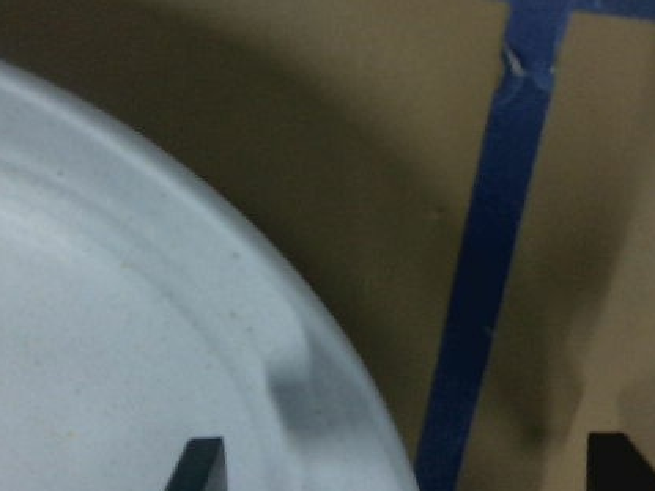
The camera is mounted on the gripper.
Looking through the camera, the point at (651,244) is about 13.1 centimeters away.
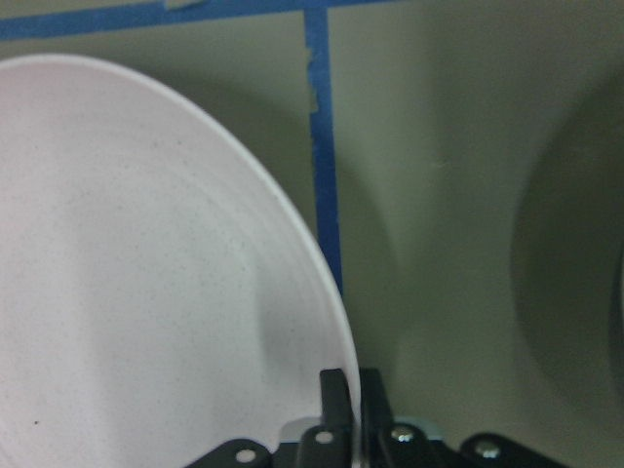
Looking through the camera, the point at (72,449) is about 22.7 centimeters away.
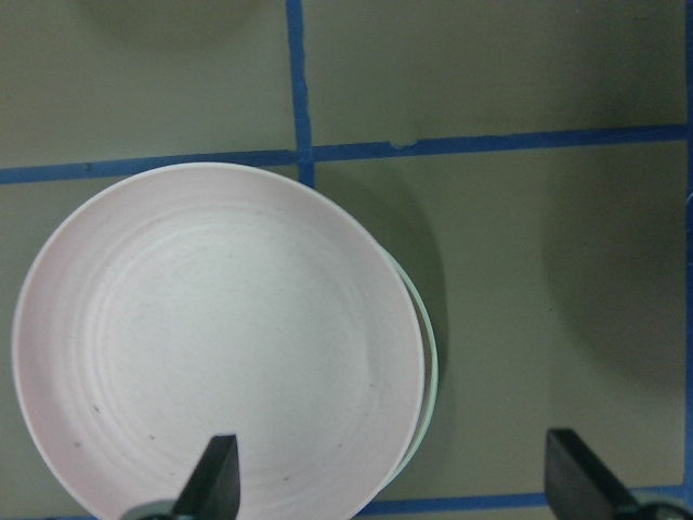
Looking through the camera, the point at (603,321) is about 32.6 centimeters away.
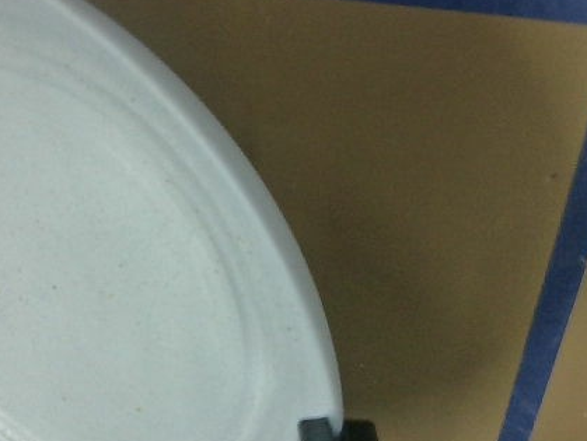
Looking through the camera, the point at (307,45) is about 18.3 centimeters away.
